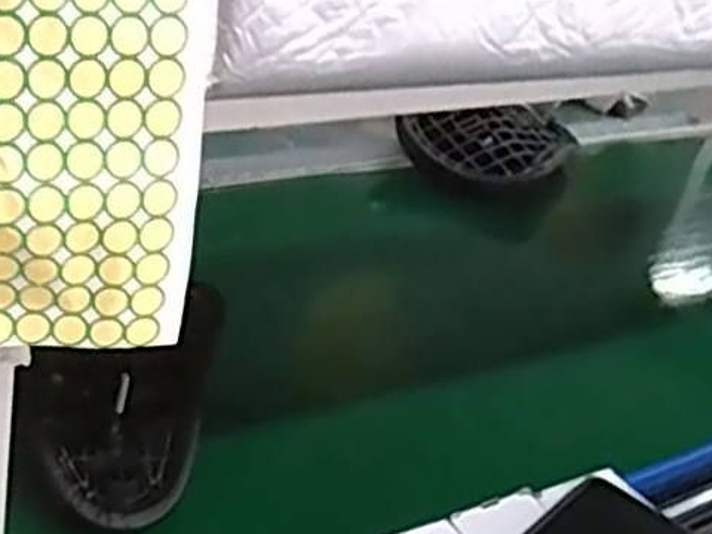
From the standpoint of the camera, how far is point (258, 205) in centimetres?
107.6

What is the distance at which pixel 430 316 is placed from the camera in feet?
3.819

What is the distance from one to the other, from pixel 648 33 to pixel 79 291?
27.4 cm

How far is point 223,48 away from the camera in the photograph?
0.316 meters

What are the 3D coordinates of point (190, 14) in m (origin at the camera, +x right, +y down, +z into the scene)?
(-0.047, -0.070, 0.271)

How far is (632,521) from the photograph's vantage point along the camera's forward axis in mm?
616

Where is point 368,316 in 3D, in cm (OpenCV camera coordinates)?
(0.5, 5.5, 114.5)

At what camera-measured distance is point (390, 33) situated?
13.99 inches

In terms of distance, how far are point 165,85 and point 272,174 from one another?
2.906ft

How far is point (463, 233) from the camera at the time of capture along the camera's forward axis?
1.131m

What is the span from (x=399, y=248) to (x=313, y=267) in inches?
3.86

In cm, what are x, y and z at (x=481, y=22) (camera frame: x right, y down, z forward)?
(4.2, -9.0, 38.4)

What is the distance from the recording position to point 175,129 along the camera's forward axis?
280mm

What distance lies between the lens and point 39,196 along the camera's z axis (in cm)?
26.3

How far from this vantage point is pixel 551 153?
51.43 inches
